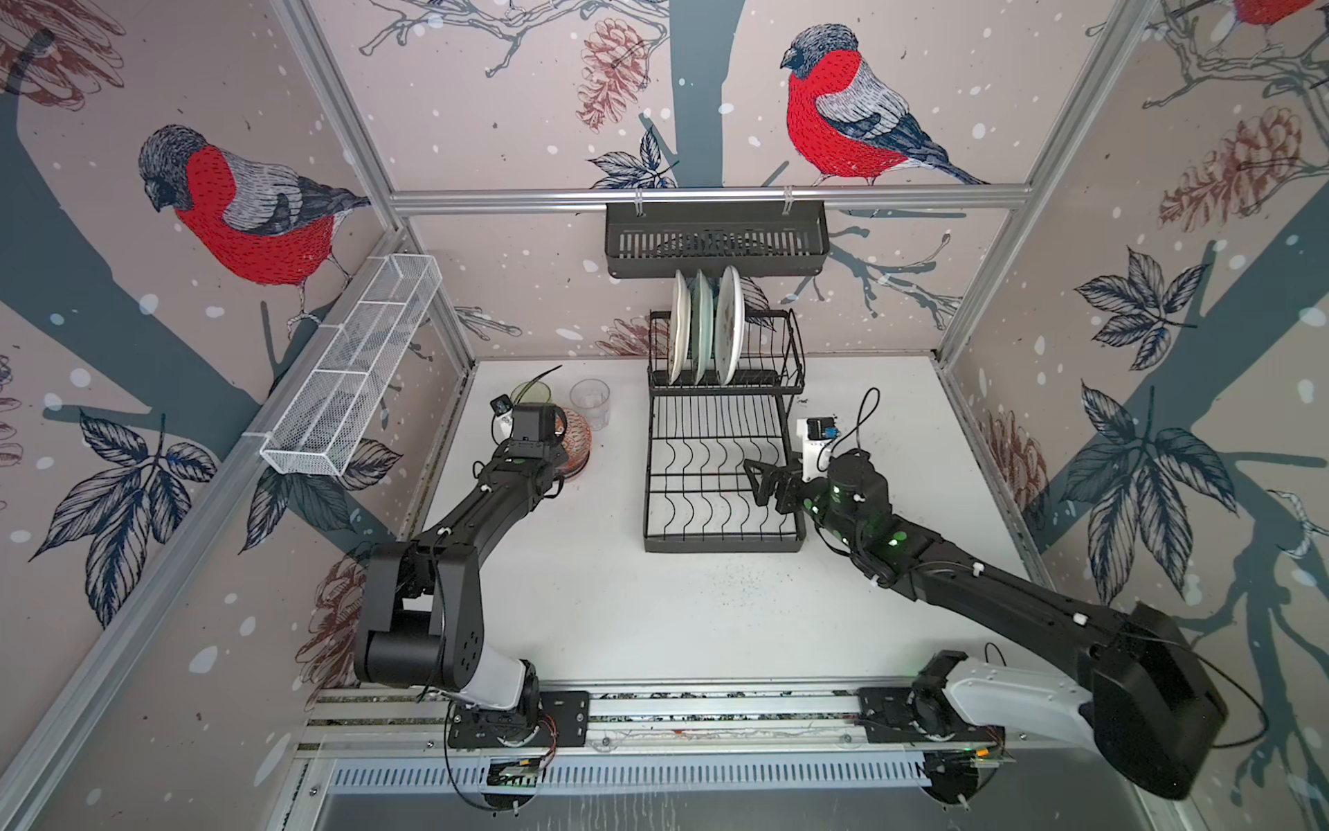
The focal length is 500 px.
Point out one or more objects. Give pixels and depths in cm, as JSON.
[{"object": "horizontal aluminium frame bar", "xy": [401, 199], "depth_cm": 94.4}, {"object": "pale green plate", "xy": [702, 309], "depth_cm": 78.0}]
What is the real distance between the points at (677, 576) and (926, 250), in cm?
84.0
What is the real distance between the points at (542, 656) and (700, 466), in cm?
43.3
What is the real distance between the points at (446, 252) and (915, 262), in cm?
99.8
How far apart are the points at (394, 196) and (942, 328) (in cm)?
122.2
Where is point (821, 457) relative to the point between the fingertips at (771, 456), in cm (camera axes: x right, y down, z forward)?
4.4, -1.4, -13.2
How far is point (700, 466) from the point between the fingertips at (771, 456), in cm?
22.2
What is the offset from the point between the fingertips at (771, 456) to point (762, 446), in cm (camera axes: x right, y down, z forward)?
2.2, 0.4, 22.2
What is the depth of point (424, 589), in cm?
48.7
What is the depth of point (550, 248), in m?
1.065
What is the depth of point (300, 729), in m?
0.743
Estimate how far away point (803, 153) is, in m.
0.924
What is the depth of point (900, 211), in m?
0.997
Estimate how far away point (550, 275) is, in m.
1.099
